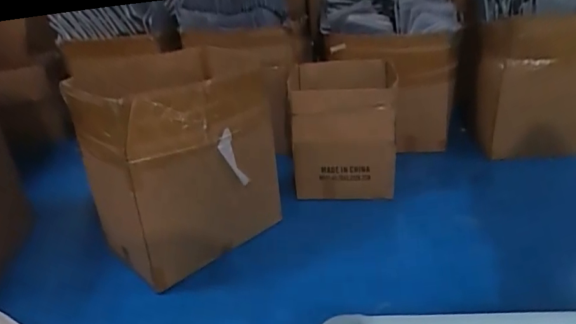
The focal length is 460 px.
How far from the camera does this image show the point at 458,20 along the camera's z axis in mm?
2398

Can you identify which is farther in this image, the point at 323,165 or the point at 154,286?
the point at 323,165

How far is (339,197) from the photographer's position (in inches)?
83.00

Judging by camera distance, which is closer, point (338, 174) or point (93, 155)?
point (93, 155)

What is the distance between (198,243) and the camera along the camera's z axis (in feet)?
5.039

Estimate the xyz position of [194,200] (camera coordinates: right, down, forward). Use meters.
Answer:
(-0.307, 0.127, 1.508)

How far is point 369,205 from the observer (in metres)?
2.065

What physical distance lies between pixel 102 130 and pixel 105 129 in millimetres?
26

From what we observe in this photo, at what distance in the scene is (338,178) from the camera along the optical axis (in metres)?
1.989

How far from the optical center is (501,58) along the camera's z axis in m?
2.044

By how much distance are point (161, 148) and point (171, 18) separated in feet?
2.529

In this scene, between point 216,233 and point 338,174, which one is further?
point 338,174

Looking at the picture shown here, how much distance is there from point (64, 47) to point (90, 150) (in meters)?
0.911

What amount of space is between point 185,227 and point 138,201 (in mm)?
178

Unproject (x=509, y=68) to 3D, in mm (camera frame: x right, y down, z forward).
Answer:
(1011, -427, 2102)

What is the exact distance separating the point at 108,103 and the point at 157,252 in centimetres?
49.7

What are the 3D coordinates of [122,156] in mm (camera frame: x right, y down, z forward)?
(-477, -16, 1335)

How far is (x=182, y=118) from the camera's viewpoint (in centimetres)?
135.0

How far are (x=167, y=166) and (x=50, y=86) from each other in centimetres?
128.1

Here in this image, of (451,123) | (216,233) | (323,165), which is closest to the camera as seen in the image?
(216,233)

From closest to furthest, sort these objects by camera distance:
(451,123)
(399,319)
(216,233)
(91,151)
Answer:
(399,319) < (91,151) < (216,233) < (451,123)

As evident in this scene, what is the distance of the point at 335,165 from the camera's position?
74.25 inches

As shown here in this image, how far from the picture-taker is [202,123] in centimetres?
137.9
